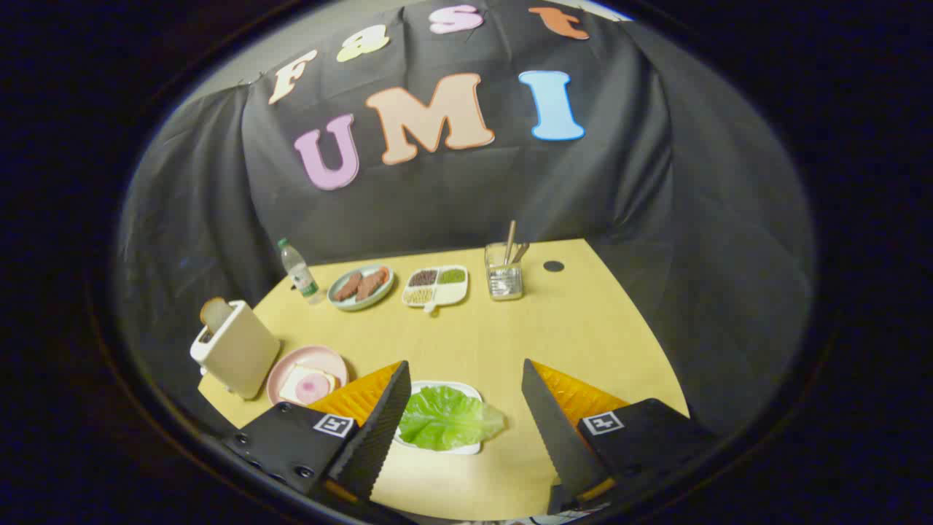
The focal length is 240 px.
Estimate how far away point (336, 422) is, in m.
0.061
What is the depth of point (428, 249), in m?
0.856
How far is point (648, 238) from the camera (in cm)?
72.2
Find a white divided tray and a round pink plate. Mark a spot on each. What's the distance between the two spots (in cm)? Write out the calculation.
White divided tray: pixel (442, 294), depth ≈ 55.8 cm
Round pink plate: pixel (318, 358), depth ≈ 39.1 cm
Offset across the image ≈ 28.7 cm
Depth offset = 55.8 - 39.1 = 16.7 cm
Distance = √(offset across the image² + depth offset²) = √(28.7² + 16.7²) = 33.2 cm
